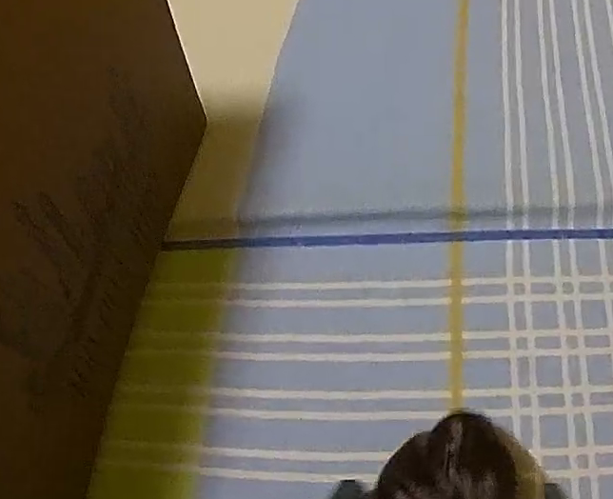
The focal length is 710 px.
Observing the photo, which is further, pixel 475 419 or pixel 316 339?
pixel 316 339

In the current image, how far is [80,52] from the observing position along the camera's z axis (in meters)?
0.16

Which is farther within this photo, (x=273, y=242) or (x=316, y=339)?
(x=273, y=242)

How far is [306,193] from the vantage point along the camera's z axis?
0.733 feet

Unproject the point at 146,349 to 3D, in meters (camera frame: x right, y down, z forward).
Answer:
(-0.048, 0.028, 0.204)

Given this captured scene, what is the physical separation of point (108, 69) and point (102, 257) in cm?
4.9

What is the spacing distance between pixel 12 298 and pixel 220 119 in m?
0.12

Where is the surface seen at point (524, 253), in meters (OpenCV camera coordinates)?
(0.062, 0.001, 0.197)

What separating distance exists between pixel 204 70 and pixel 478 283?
138 millimetres

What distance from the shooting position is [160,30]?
20.3 cm

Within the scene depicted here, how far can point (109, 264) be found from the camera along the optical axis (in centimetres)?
19.0

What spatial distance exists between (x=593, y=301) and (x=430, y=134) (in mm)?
78

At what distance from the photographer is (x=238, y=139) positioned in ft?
0.80

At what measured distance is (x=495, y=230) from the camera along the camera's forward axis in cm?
20.3

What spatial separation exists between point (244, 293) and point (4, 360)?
0.264 feet

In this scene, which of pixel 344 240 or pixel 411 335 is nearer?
pixel 411 335

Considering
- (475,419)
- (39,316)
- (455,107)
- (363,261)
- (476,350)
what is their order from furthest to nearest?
(455,107) → (363,261) → (476,350) → (39,316) → (475,419)

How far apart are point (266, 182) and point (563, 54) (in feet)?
0.38

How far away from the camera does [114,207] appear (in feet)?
0.62

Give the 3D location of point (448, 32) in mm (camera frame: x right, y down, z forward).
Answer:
(51, -82, 255)

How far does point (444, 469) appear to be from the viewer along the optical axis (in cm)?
12.7

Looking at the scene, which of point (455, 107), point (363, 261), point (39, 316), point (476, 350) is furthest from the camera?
point (455, 107)

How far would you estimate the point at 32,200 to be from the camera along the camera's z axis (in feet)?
0.50
